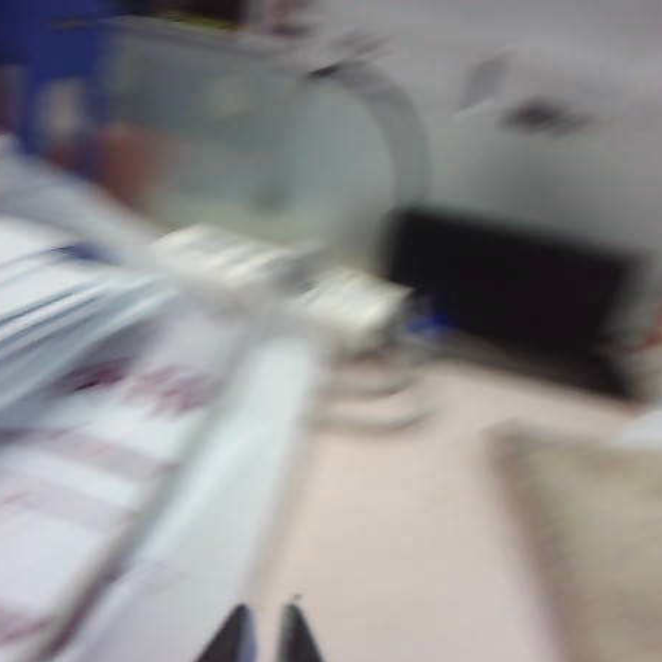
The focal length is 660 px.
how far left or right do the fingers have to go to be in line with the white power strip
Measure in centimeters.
About 2.2 cm to the right.

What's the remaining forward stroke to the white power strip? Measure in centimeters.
37.3 cm or so.

